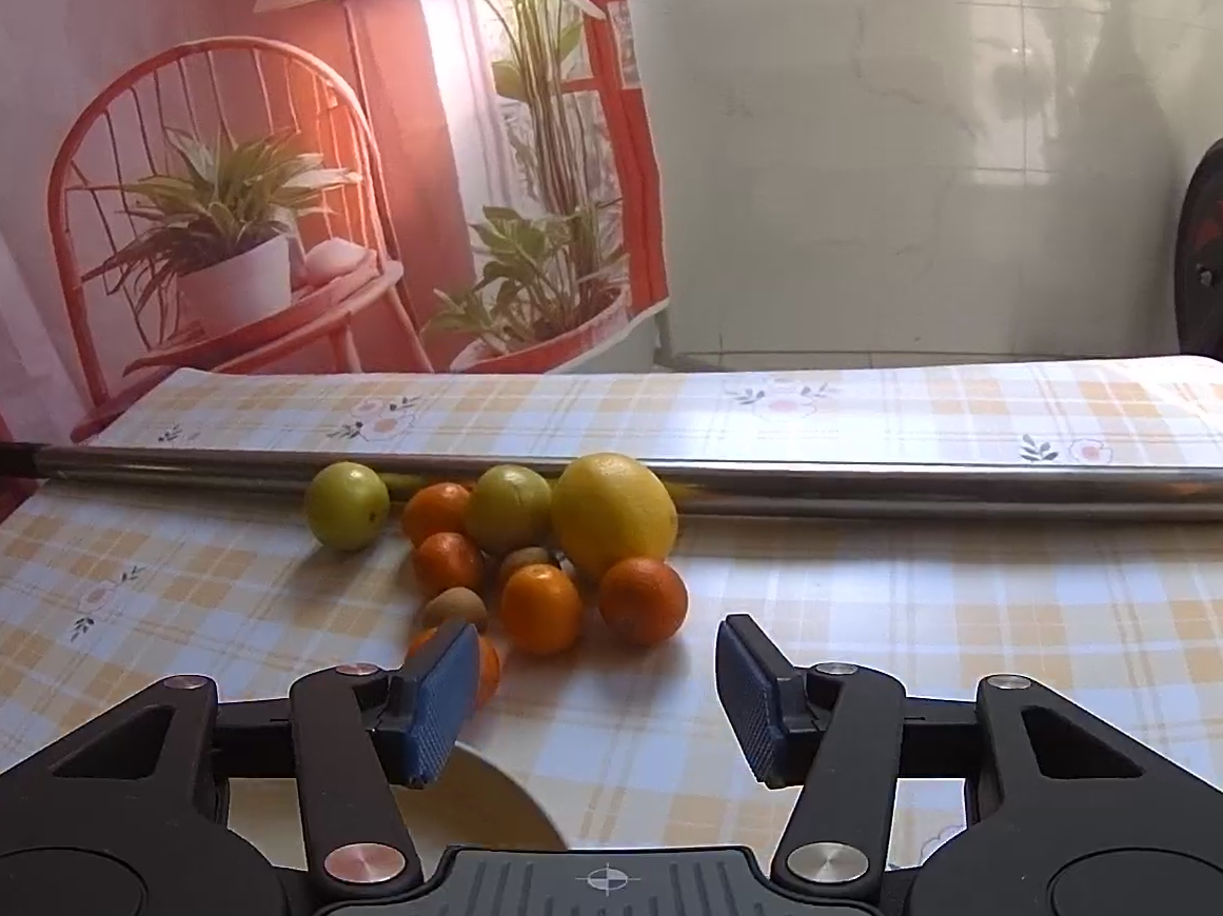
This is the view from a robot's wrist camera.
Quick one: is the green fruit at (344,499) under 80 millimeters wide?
Yep

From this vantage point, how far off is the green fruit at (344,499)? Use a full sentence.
The green fruit at (344,499) has a depth from the camera of 400 millimeters.

